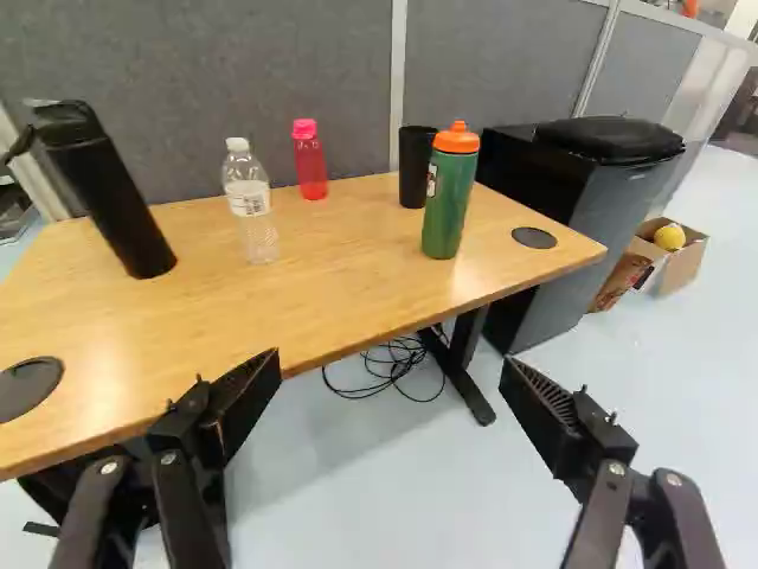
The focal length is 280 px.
Operator: Work out how far the green bottle at (447,200) is from the camera's viewpoint. [meters]
Robot: 0.463
Operator: Before I do anything, I need to know how wide the pink bottle at (310,164) is. [meters]
Robot: 0.067
Operator: Tell me the distance between the tall black bottle at (114,196) and the black cup. [meters]
Robot: 0.529
Operator: how far is it the pink bottle at (310,164) to the green bottle at (447,200)
[meters]
Robot: 0.385
